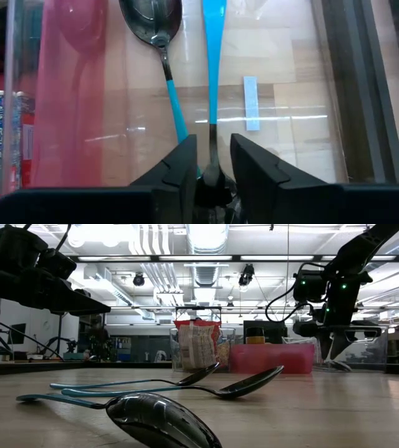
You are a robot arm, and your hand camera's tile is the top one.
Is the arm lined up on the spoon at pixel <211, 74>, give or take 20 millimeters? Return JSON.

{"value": false}

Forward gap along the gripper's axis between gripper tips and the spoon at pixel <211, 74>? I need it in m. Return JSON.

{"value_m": 0.050}

